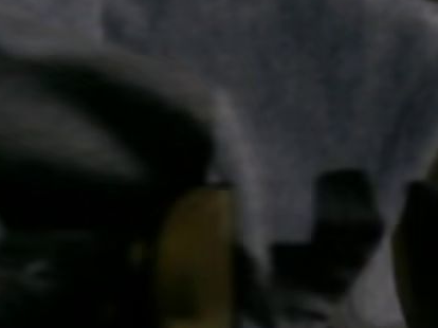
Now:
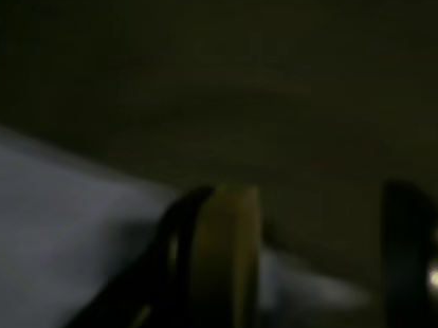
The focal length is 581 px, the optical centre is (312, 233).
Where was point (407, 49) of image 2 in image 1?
out of view
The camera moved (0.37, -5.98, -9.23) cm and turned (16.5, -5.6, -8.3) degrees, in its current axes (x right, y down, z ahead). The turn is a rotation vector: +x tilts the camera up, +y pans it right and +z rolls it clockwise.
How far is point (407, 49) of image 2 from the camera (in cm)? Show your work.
Same point in image 1: out of view, so can't triangulate
Depth by eye ≈ 32.0 cm
